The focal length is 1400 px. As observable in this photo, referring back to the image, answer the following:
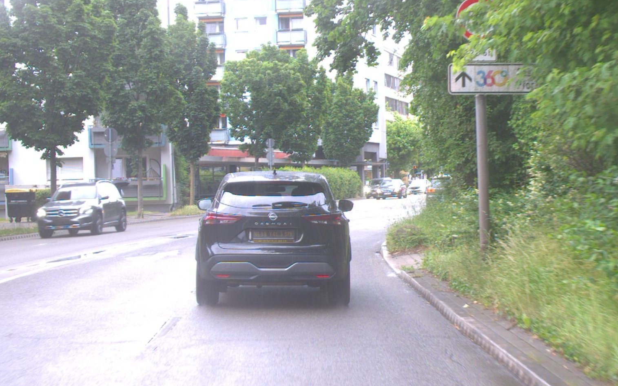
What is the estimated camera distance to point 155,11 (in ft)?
204

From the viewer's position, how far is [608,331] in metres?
10.6

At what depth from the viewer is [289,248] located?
15464mm

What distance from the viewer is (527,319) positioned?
13.2 metres

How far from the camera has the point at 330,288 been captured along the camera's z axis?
50.8 feet

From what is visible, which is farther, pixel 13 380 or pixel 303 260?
pixel 303 260

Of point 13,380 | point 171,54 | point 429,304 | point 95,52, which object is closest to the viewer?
point 13,380

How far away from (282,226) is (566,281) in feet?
11.7

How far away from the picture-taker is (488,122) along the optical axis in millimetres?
27649

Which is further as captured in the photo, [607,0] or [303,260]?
[303,260]

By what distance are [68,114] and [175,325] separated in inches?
1351

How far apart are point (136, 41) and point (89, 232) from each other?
2003cm

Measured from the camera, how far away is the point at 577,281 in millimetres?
13562

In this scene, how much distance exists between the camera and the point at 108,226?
4273 cm

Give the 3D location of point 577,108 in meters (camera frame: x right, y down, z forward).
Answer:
(2.72, -0.85, 14.14)

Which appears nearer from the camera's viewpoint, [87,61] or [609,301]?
[609,301]

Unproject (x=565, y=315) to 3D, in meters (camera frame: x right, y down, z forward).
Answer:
(2.20, 1.04, 11.96)

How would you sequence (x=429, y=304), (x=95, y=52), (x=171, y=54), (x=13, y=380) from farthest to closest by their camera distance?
(x=171, y=54), (x=95, y=52), (x=429, y=304), (x=13, y=380)

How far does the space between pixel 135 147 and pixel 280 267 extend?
46.6 meters

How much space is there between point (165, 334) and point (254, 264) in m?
1.84

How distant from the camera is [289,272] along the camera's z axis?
50.6 feet

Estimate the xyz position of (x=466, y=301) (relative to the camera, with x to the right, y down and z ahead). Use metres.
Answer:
(1.91, 1.30, 16.93)

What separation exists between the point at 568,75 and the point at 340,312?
360 cm
